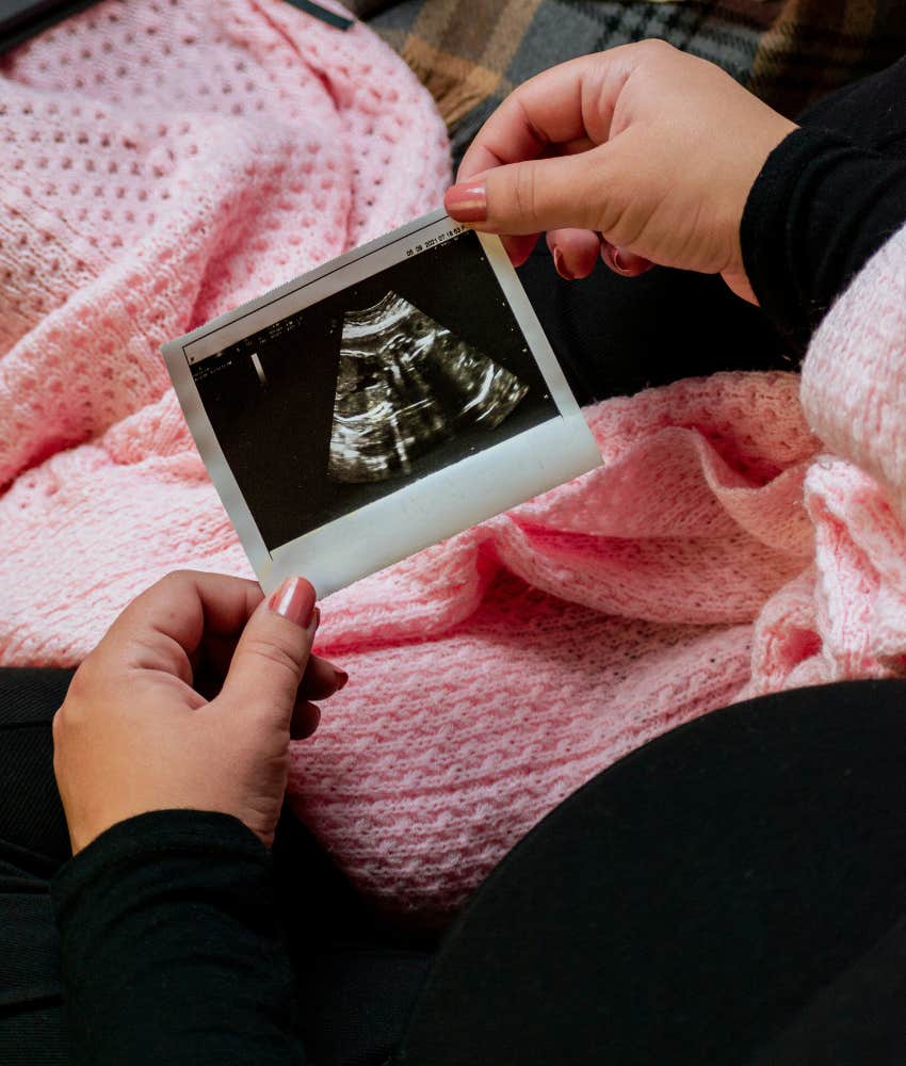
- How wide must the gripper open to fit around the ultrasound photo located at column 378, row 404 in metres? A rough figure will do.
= 0.11
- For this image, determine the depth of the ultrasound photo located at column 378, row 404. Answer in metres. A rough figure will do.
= 0.41
